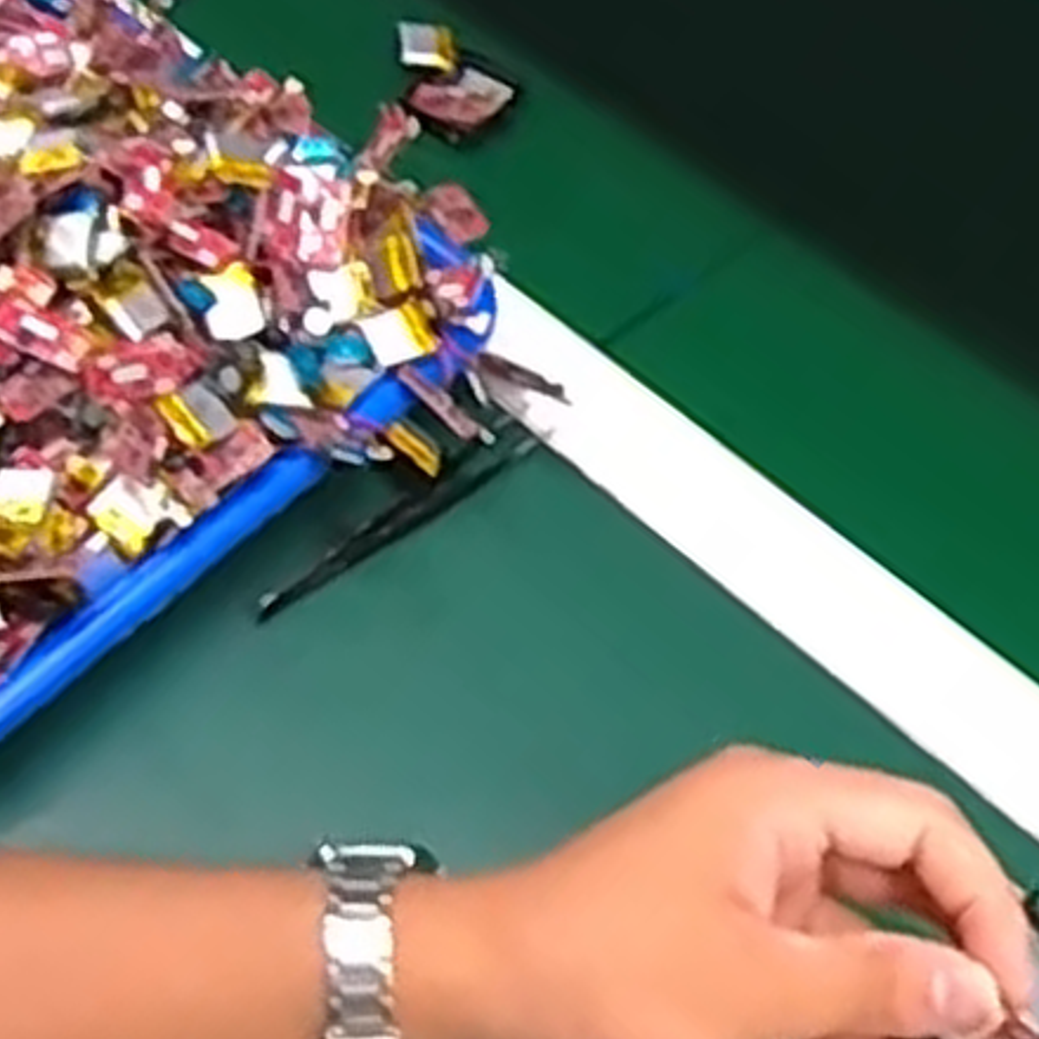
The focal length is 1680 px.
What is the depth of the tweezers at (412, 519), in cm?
53.4
